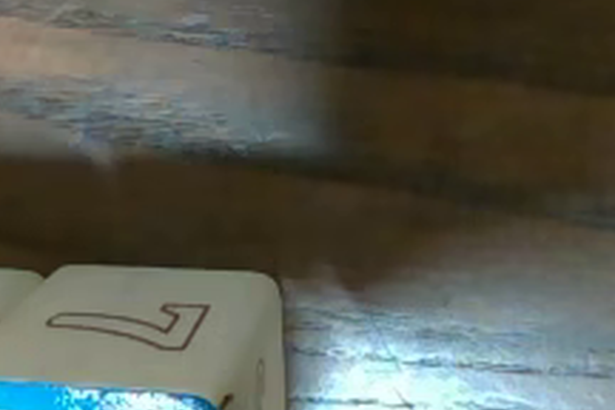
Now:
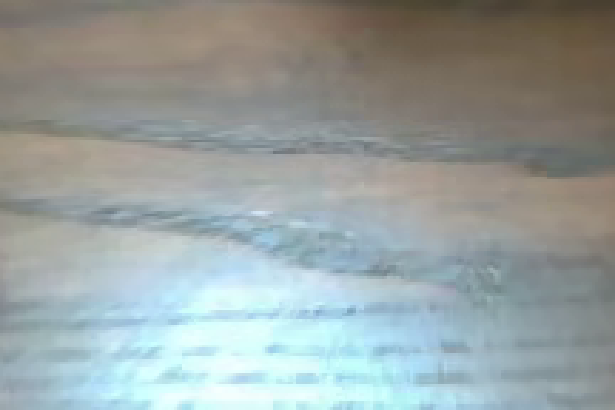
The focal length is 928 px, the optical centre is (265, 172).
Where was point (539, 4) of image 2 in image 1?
out of view
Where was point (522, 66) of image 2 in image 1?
out of view
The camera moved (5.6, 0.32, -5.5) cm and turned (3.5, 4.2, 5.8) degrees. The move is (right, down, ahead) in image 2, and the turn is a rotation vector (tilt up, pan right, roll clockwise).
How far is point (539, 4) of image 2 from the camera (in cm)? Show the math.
Match in image 1: out of view, so can't triangulate
Depth by eye: about 14.3 cm
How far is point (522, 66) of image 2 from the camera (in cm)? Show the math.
Match in image 1: out of view, so can't triangulate
Depth by eye: about 14.6 cm
